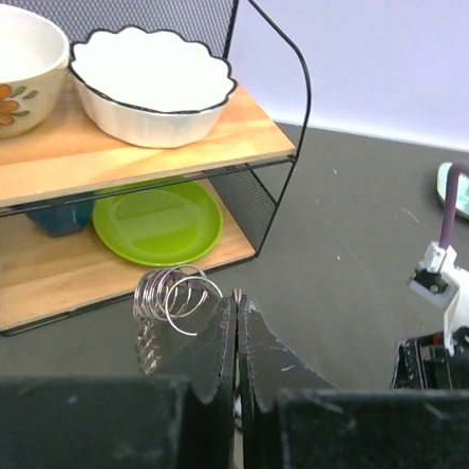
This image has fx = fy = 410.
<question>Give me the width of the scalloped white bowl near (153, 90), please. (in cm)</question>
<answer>Approximately 12.3 centimetres.</answer>
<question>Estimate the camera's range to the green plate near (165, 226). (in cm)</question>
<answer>Roughly 48.7 centimetres from the viewpoint.</answer>
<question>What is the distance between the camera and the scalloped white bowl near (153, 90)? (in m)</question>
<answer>Looks like 0.340 metres.</answer>
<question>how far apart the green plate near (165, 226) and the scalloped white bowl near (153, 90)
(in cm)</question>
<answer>Looks like 18.0 centimetres.</answer>
